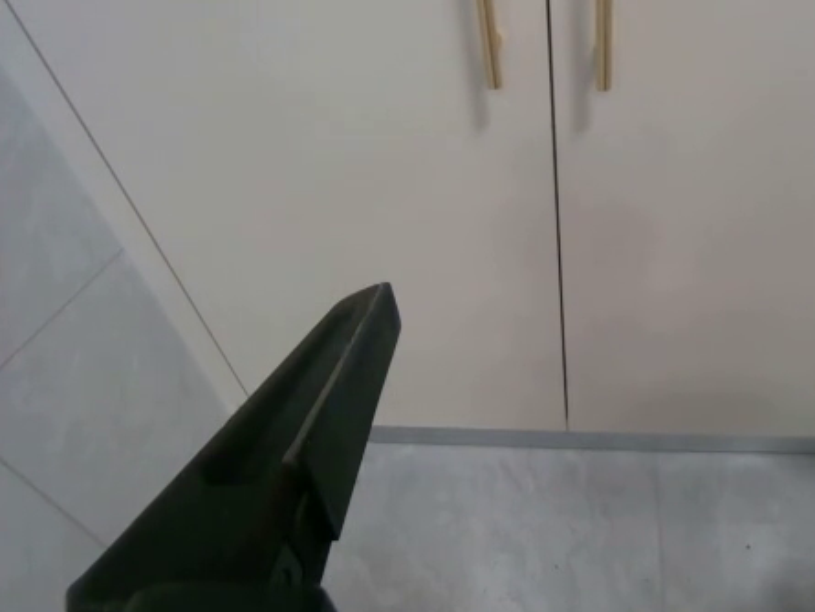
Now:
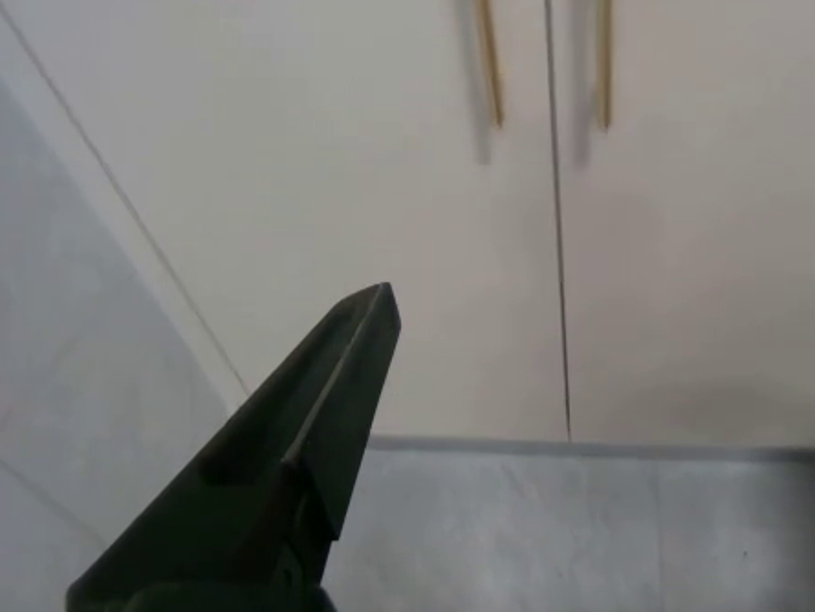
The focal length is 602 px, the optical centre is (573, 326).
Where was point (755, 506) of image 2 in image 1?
[757, 499]
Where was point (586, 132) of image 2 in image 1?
[585, 99]
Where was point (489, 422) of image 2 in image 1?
[485, 411]
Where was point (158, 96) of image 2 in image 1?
[144, 61]
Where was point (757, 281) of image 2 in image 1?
[760, 259]
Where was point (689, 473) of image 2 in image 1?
[690, 466]
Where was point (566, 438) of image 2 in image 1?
[565, 428]
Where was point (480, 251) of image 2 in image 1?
[476, 228]
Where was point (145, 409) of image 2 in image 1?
[130, 393]
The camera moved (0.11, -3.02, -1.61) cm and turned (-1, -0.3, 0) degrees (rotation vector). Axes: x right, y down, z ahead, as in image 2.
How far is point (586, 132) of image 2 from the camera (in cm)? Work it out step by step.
Same point in image 1: (585, 99)
Lens distortion: small
Corrected for the turn = (585, 99) rotated by (1, 0.3, 0) degrees = (588, 87)
Shift in y = 87 − 132 = -45 px
Pixels from centre = 87 − 326 = -239 px
Depth = (focal length × move down − pixels from centre × move ahead) ÷ shift = (602 × (-3.02) − (-239) × (-1.61)) ÷ (-45) = (-1818.04 − 384.79) ÷ (-45) = -2202.83 ÷ (-45) = 49.0 cm
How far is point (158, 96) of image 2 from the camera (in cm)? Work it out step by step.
Same point in image 1: (144, 61)
Lens distortion: small
Corrected for the turn = (144, 61) rotated by (1, 0.3, 0) degrees = (145, 49)
Shift in y = 49 − 96 = -47 px
Pixels from centre = 49 − 326 = -277 px
Depth = (focal length × move down − pixels from centre × move ahead) ÷ shift = (602 × (-3.02) − (-277) × (-1.61)) ÷ (-47) = (-1818.04 − 445.97) ÷ (-47) = -2264.01 ÷ (-47) = 48.2 cm
